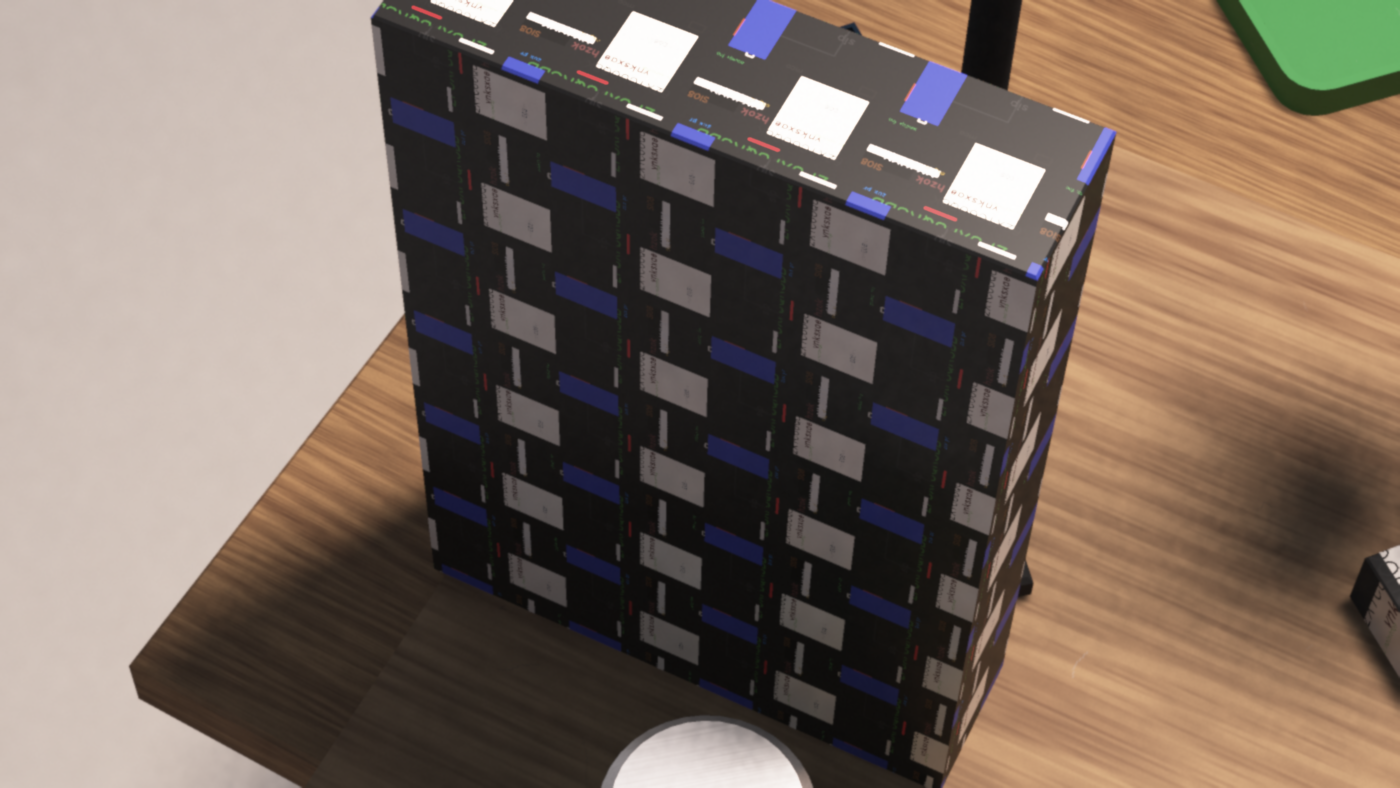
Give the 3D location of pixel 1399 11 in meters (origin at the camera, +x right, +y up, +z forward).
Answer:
(0.292, 0.159, 1.202)

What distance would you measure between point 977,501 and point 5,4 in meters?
1.552

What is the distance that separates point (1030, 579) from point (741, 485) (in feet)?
0.573

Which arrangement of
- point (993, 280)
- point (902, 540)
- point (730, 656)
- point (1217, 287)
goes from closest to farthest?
point (993, 280) < point (902, 540) < point (730, 656) < point (1217, 287)

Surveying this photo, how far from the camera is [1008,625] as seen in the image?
3.254 feet

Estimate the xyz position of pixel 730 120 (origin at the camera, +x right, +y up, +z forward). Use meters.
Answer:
(0.008, 0.074, 0.778)

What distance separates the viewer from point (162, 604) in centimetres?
193.0

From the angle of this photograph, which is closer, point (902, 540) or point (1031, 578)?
point (902, 540)

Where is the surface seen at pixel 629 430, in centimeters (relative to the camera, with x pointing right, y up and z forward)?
(-2.2, -1.1, 90.4)

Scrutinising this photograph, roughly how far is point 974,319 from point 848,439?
87mm

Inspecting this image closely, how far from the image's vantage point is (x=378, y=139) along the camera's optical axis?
215.9 centimetres

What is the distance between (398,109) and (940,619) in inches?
9.29

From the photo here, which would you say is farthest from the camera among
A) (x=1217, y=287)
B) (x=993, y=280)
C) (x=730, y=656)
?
(x=1217, y=287)

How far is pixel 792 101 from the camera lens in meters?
0.782

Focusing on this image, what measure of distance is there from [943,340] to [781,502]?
0.123 meters

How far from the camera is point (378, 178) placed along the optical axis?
84.16 inches

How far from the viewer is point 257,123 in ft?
7.104

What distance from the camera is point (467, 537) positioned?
1.012m

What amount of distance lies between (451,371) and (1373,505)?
0.360 metres

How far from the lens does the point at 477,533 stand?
1.006 meters

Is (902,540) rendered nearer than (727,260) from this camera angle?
No

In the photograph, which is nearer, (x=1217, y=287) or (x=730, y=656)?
(x=730, y=656)

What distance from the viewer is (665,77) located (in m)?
0.786
